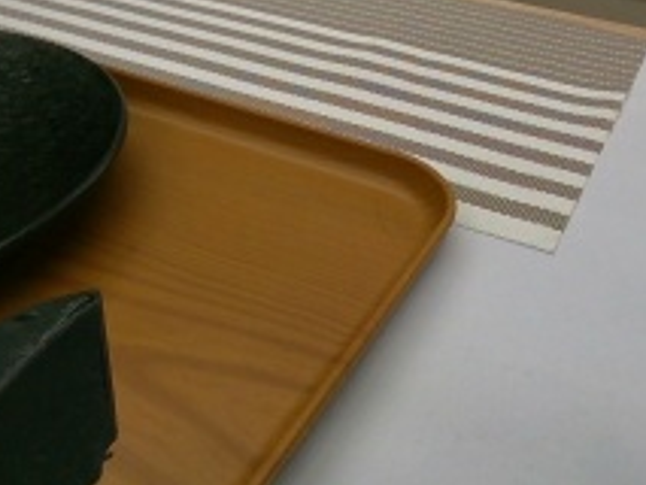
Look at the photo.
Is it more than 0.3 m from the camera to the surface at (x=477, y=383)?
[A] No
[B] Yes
A
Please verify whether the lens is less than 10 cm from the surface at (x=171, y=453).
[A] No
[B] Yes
A
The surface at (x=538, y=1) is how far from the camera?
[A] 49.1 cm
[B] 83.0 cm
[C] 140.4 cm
C
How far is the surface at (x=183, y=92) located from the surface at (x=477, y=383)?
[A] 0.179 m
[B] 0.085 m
A
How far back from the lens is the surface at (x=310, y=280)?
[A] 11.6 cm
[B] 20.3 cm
B
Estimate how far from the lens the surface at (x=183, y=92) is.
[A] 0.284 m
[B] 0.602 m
A
